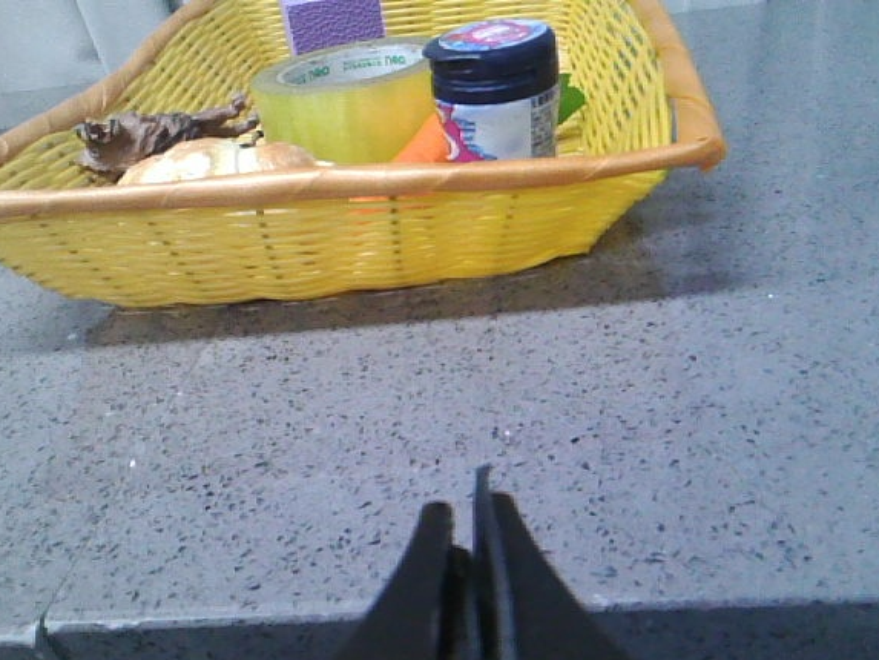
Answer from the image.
**If the wrist camera were remounted upside down, on which side of the gripper would the tape near [341, 95] show up in its photos, left or right?**
Right

**Gripper yanks the tape near [341, 95] sideways, camera view: which way does it go, left or right?**
Right

